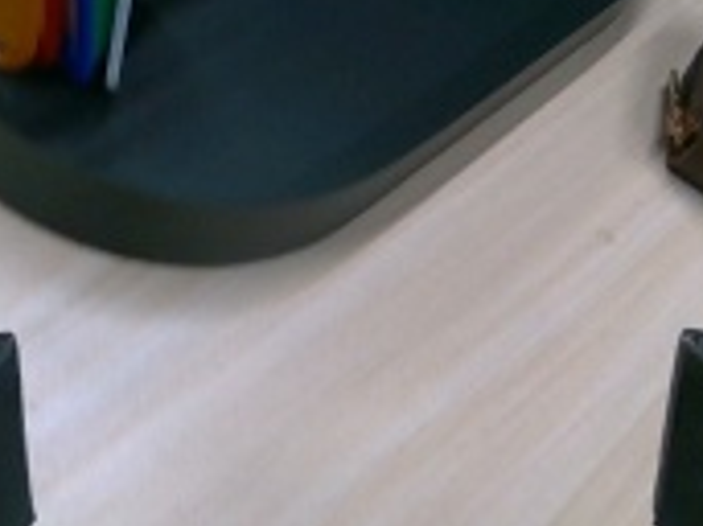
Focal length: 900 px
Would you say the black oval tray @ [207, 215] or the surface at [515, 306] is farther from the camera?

the surface at [515, 306]

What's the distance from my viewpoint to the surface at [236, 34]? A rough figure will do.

265 millimeters

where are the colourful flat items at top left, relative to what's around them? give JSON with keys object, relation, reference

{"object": "colourful flat items", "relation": "on", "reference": "dark tray"}

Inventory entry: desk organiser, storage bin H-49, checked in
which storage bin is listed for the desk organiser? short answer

bin H-49

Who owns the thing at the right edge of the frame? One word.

Unknown

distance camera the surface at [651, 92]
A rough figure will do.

328 millimeters

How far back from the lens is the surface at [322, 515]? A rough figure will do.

203 millimeters

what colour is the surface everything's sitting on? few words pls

pale whitish beige

